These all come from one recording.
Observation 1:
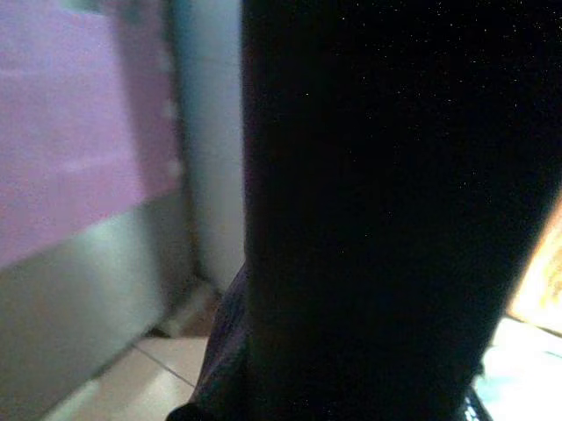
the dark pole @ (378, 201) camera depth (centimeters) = 5.8
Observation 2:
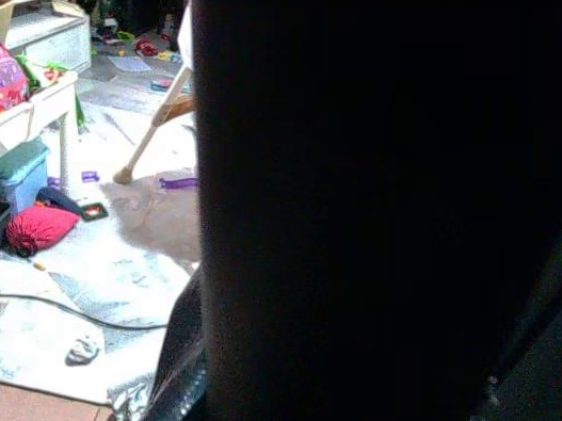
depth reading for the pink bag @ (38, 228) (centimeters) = 111.6
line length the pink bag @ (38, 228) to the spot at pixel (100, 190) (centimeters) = 31.2
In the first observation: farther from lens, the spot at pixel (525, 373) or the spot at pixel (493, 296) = spot at pixel (525, 373)
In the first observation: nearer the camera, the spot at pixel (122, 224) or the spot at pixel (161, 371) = spot at pixel (122, 224)
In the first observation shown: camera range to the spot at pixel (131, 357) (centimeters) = 95.0
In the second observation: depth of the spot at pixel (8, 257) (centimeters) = 109.7
